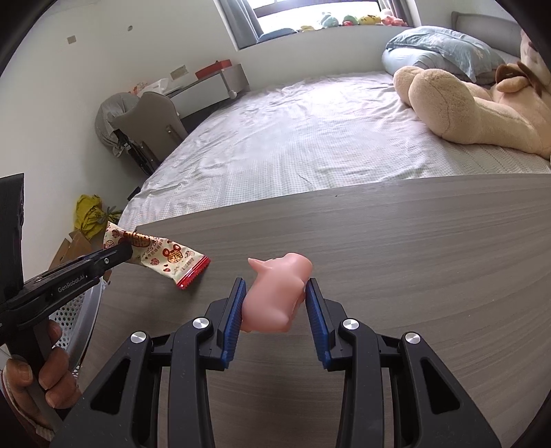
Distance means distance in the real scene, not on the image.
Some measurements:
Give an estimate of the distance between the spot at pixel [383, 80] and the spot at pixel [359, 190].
About 1163 millimeters apart.

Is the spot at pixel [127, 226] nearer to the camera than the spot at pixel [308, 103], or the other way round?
The spot at pixel [127, 226] is in front.

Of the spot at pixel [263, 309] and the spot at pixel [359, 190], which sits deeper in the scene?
The spot at pixel [359, 190] is further.

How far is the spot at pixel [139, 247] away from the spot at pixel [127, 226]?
Straight line: 474 millimeters.

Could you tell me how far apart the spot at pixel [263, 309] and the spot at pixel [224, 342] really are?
About 32 millimeters.

